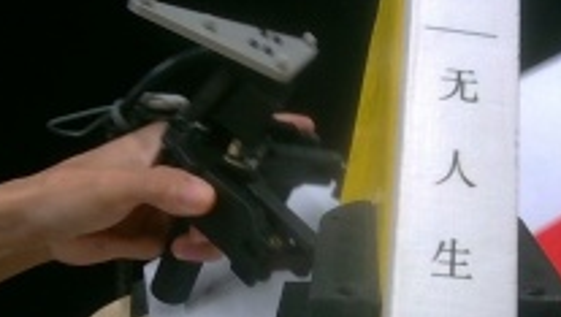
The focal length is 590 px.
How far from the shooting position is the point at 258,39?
0.282 meters

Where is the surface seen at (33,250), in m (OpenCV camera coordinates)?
(-0.132, 0.051, 0.336)

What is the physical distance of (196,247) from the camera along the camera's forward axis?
1.011ft

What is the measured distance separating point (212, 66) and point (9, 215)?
13.4 centimetres

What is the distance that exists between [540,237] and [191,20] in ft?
0.624

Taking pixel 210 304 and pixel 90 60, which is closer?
pixel 210 304

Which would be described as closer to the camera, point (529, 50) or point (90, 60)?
point (90, 60)

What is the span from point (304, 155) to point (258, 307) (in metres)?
0.089

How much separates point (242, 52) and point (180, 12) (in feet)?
0.111

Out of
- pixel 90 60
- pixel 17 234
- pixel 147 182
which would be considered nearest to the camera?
pixel 147 182

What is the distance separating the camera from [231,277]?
1.181ft

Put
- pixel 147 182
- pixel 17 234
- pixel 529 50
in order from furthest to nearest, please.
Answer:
pixel 529 50
pixel 17 234
pixel 147 182

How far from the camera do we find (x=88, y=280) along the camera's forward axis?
128.6 cm

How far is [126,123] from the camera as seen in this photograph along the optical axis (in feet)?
1.086

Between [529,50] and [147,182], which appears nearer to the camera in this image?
[147,182]

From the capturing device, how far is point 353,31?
112.8cm

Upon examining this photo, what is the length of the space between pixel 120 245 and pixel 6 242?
5.8cm

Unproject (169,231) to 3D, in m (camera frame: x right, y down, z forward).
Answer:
(-0.058, 0.040, 0.324)

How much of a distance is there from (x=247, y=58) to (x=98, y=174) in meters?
0.096

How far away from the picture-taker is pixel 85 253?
1.082 feet

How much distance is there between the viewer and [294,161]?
13.24 inches

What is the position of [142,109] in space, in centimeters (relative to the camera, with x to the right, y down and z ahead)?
(-7.2, -2.5, 32.7)

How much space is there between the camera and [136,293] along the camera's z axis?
415mm
